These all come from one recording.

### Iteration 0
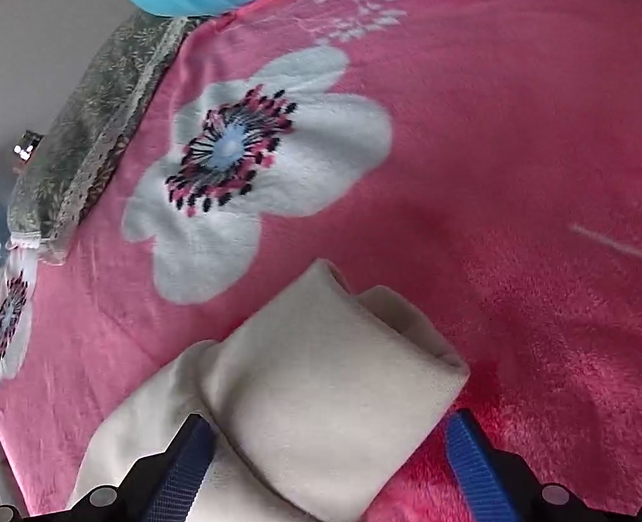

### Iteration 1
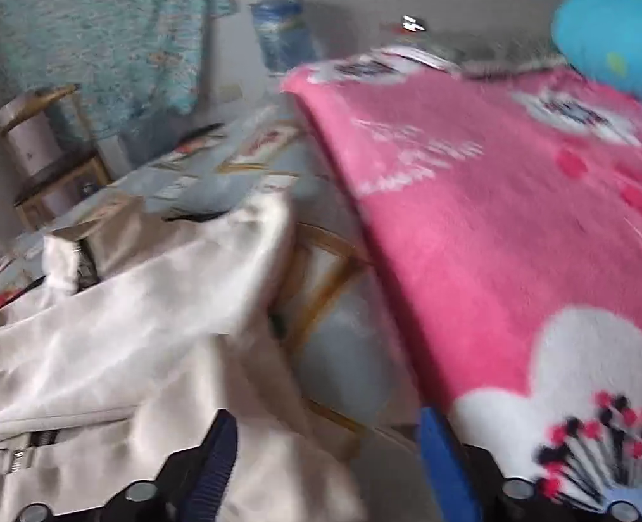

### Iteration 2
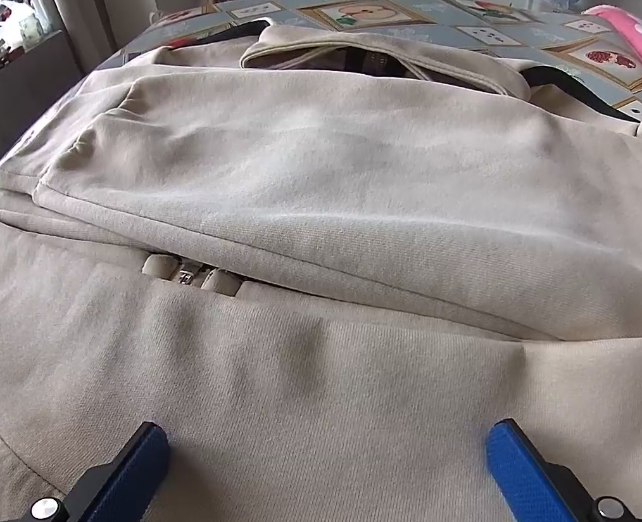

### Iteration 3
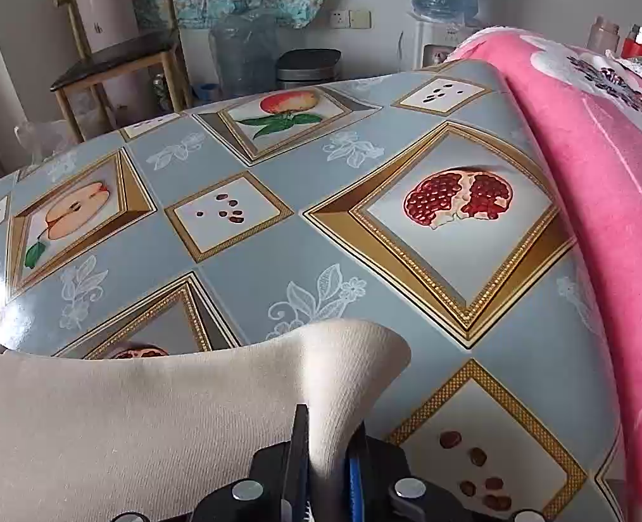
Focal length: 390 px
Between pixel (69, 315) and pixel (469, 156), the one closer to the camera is pixel (69, 315).
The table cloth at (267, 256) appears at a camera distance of 22.0 centimeters.
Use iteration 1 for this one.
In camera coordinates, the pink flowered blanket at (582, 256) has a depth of 23.8 centimeters.
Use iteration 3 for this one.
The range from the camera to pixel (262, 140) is 31.3 centimeters.
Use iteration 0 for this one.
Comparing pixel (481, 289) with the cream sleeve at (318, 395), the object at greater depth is pixel (481, 289).
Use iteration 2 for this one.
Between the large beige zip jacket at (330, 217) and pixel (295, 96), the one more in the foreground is the large beige zip jacket at (330, 217).
